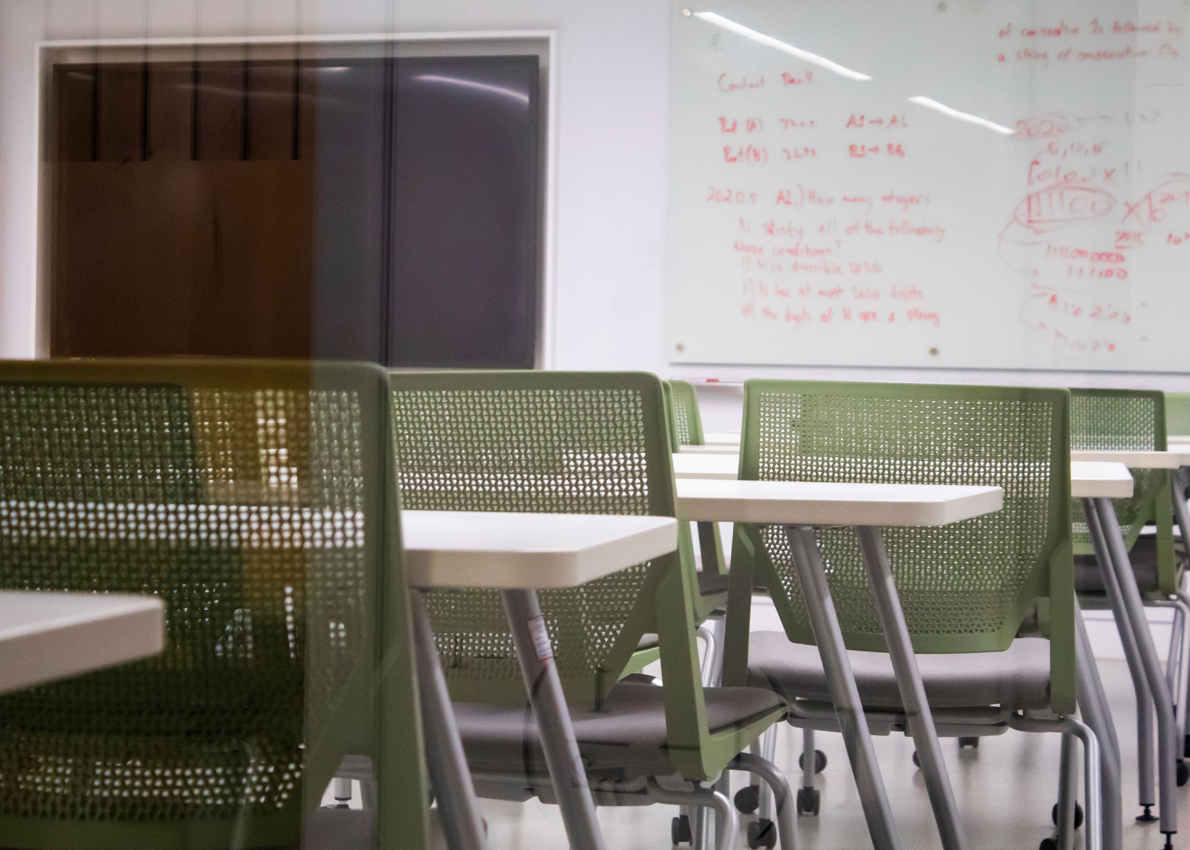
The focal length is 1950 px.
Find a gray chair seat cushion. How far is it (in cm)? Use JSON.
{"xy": [600, 730], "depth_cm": 246.0}
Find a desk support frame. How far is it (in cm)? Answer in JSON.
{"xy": [1141, 648], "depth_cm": 347.2}
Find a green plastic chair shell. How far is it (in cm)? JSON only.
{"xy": [562, 475], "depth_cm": 245.3}
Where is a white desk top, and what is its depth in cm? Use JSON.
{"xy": [1077, 475], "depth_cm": 288.2}
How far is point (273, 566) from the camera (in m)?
1.805
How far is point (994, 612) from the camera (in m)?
2.883
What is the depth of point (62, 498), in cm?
172.7
